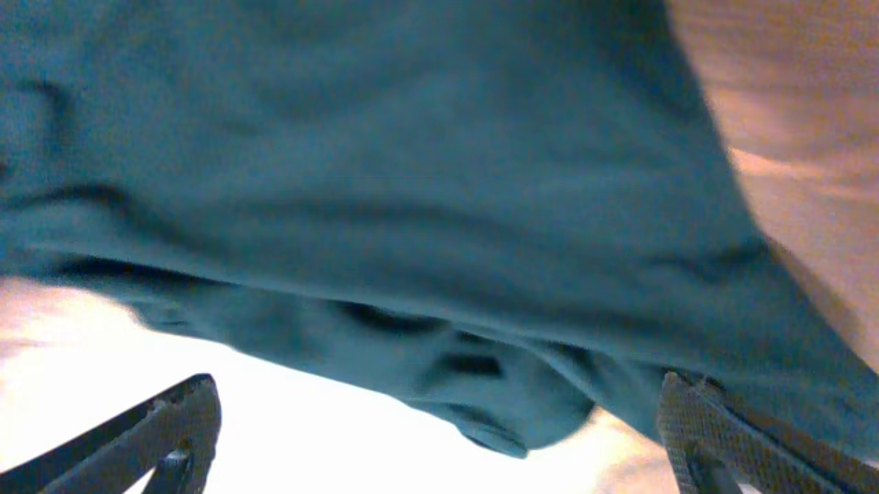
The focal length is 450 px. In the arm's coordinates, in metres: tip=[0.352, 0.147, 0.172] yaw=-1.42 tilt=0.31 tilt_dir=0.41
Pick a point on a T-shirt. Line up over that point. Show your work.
T-shirt: at (394, 192)
Going straight down, the gripper lands at: (461, 263)
Gap right in the image ≈ -0.041 m
Gap up in the image ≈ 0.043 m
Image right, in the arm's axes = (cos(yaw), sin(yaw)) = (cos(-1.42), sin(-1.42)) = (0.150, -0.989)
Image up, in the arm's axes = (-sin(yaw), cos(yaw)) = (0.989, 0.150)
Move = gap right × image right + gap up × image up = -0.041 × (0.150, -0.989) + 0.043 × (0.989, 0.150) = (0.036, 0.047) m
Target = tip + move = (0.352, 0.147) + (0.036, 0.047) = (0.388, 0.194) m
Distance to move = √(0.036² + 0.047²) = 0.059 m
Lined up before the move (within 0.02 m)? 0.059 ≥ 0.02, so no
